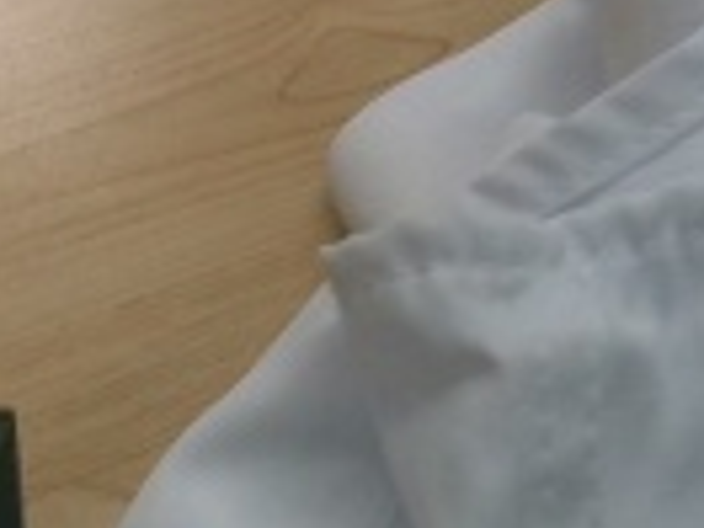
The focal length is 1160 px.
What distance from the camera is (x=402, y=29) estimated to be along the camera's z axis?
0.199 meters

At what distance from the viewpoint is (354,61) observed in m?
0.193

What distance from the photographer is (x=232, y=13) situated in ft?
0.653

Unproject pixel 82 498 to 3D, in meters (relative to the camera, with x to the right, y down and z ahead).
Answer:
(-0.033, 0.029, 0.137)

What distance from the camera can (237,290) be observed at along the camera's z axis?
0.160 metres

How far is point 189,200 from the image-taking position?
171 millimetres

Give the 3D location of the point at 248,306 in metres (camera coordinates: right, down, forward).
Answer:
(-0.014, 0.006, 0.159)

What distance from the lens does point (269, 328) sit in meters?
0.156

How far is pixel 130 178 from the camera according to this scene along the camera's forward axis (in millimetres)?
173

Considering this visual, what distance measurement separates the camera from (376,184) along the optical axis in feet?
0.547

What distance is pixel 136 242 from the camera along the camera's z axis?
0.164 meters
